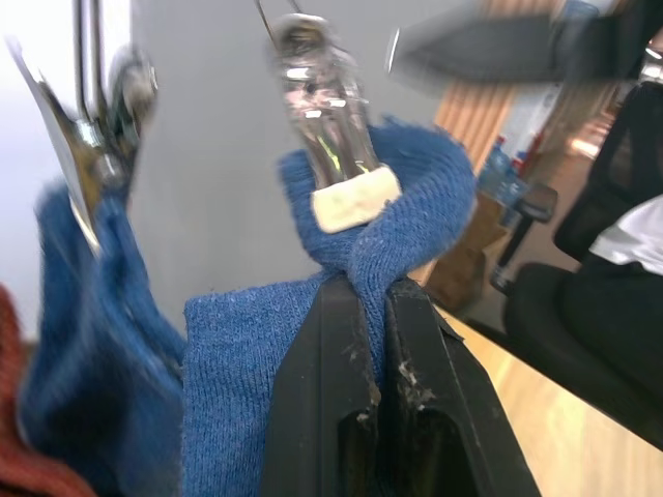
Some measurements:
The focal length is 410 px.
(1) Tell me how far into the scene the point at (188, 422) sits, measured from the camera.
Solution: 8.4 centimetres.
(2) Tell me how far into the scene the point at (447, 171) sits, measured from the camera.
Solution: 10.9 centimetres.
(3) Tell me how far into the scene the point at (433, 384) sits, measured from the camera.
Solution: 6.2 centimetres.
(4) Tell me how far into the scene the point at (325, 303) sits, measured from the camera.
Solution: 8.1 centimetres.
